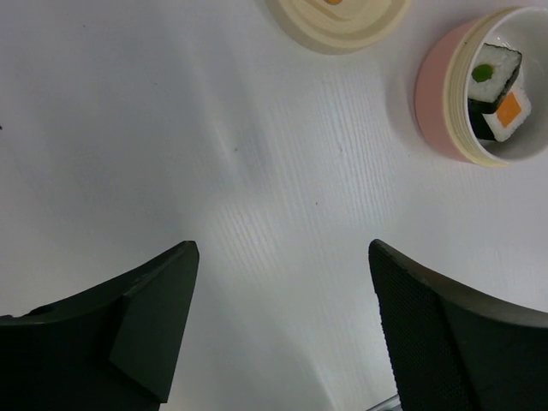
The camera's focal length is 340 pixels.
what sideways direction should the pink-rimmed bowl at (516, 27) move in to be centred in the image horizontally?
left
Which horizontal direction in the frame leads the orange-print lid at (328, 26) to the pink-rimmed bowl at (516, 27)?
right
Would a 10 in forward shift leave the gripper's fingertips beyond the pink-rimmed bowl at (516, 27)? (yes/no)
Yes
